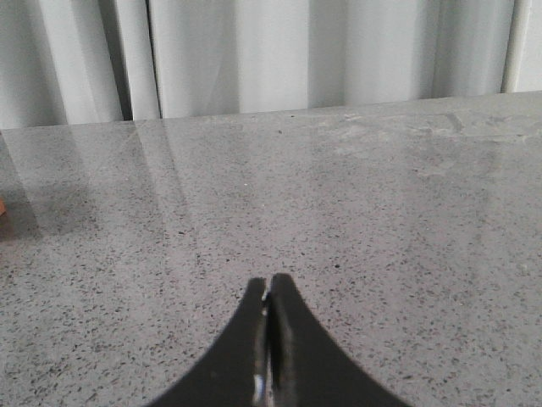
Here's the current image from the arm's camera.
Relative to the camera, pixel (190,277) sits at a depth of 27 centimeters.
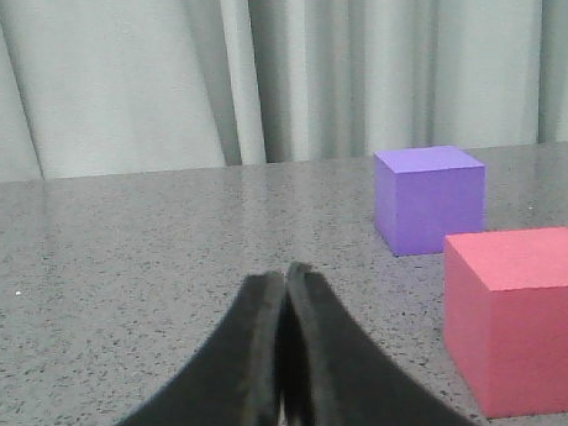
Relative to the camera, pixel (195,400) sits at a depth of 7 centimeters.
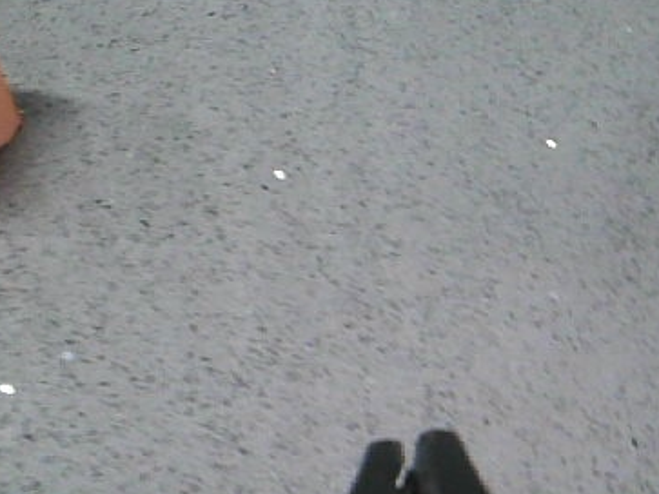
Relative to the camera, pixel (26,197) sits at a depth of 37 centimeters.
